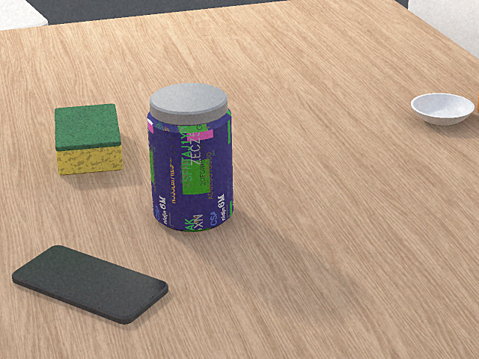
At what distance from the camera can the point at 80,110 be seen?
120.5cm

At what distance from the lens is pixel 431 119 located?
1.218 m

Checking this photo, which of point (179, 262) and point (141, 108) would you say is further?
point (141, 108)

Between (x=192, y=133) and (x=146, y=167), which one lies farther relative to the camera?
(x=146, y=167)

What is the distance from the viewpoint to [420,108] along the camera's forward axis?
1.263 meters

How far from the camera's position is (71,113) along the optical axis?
1197 mm

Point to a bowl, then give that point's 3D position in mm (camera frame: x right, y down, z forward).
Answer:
(442, 108), at (262, -91, 1270)

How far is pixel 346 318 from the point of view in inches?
34.53

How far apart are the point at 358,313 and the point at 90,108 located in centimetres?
48.0

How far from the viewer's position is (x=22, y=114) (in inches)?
50.73

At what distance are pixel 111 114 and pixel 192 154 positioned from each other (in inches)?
10.09

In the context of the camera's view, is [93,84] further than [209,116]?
Yes

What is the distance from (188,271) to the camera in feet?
3.115

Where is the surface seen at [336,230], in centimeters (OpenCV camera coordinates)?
(9.9, 5.3, 101.2)

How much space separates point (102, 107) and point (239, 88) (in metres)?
0.224

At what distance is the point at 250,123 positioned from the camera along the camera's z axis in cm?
125.3

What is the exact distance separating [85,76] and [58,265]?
51.3 cm

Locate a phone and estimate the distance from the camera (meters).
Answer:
[90, 283], 0.918 meters

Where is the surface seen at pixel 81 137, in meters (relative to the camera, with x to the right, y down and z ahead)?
(-0.182, -0.049, 1.136)
